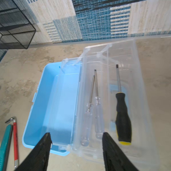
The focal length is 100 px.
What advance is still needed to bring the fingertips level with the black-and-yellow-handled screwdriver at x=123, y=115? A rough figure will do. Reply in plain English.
The forward offset of the black-and-yellow-handled screwdriver at x=123, y=115 from the gripper's fingertips along the gripper's pointing direction is 0.06 m.

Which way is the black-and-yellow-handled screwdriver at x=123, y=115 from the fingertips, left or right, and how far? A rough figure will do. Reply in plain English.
The lateral shift required before the jaws line up with the black-and-yellow-handled screwdriver at x=123, y=115 is 0.08 m to the right.

